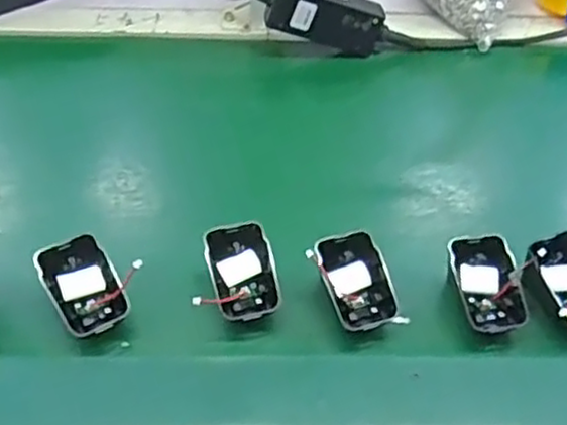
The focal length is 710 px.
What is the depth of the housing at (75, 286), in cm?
48.1
